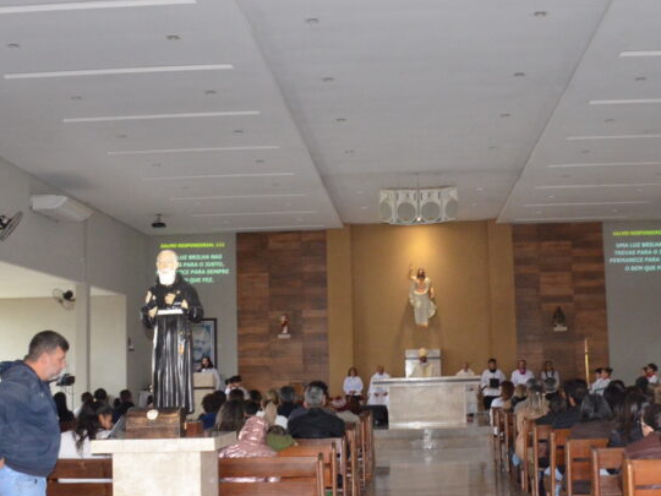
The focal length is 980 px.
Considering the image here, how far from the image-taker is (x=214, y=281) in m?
19.7

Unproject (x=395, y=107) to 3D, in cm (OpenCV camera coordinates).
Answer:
(77, -164, 1137)

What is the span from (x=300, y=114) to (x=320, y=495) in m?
7.00

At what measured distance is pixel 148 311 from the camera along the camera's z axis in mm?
5311

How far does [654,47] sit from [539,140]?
3.73 meters

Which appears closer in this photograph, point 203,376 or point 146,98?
point 146,98

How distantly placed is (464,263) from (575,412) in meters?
11.9

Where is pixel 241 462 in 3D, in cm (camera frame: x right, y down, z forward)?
(-49, 120, 547)

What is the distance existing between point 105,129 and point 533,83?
5006 mm

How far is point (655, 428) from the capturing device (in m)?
5.02

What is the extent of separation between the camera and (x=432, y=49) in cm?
926

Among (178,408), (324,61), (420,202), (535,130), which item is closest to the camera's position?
(178,408)

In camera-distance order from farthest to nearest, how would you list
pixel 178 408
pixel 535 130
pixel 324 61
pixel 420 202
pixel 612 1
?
1. pixel 420 202
2. pixel 535 130
3. pixel 324 61
4. pixel 612 1
5. pixel 178 408

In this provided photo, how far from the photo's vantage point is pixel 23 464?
4.59 meters

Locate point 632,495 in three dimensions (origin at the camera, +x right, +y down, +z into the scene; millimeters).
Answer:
(1350, 1107, 4280)

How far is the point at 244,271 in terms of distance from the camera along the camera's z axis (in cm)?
1965

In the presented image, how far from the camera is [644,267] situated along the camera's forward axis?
62.3 feet

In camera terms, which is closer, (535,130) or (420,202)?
(535,130)

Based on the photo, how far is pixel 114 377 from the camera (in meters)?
18.0

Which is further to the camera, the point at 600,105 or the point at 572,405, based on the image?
the point at 600,105

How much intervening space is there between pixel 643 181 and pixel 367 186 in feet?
14.6

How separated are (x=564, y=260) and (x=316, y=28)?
1172 cm

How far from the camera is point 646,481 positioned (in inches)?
169
